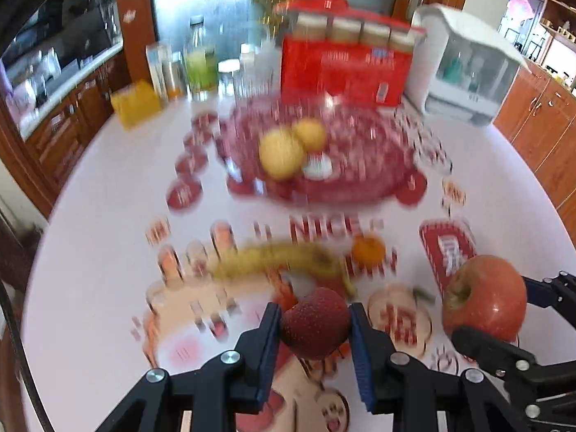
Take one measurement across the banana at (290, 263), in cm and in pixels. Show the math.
Real size ≈ 12.7 cm
Edges: (224, 255), (346, 271)
Size in the image = √((346 − 224)² + (271 − 255)²) = 123 px
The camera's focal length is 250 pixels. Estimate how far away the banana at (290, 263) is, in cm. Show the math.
Depth = focal length × real size / size in the image = 250 × 12.7 / 123 = 25.8 cm
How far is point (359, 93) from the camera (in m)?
0.45
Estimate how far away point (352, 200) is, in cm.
26.2
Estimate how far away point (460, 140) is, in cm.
47.7
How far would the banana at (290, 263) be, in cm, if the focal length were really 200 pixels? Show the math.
Depth = focal length × real size / size in the image = 200 × 12.7 / 123 = 20.7 cm
